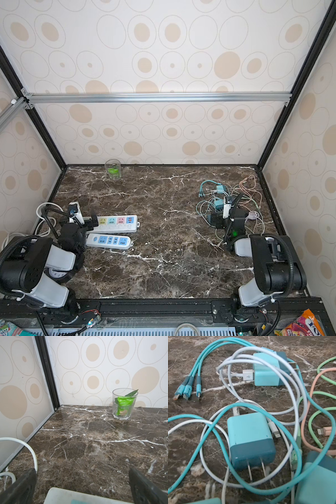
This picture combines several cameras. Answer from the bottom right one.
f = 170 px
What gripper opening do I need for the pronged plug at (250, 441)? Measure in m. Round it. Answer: 0.04 m
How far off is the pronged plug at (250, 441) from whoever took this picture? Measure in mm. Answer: 156 mm
